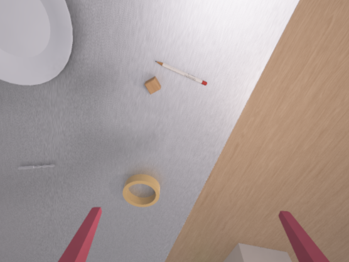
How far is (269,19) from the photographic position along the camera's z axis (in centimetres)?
33.1

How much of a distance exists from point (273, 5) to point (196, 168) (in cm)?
35.7

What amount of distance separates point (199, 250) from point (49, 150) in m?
1.866

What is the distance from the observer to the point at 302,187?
1470mm

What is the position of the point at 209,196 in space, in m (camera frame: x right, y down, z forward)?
(0.267, 0.508, 1.516)

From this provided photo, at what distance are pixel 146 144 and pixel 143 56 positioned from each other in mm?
193

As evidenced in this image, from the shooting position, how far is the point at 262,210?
1.595 meters

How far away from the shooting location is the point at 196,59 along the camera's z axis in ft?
1.186

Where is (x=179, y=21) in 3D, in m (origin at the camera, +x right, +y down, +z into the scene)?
(0.008, -0.185, 0.331)

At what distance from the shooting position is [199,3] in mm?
319

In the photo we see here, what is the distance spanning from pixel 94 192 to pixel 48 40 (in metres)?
0.377

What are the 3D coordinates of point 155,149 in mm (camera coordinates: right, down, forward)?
(-46, 43, 460)

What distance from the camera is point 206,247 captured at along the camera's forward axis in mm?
1849

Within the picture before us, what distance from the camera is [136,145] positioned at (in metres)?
0.454

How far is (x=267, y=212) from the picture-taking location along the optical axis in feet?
5.284

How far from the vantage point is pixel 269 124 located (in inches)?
47.59
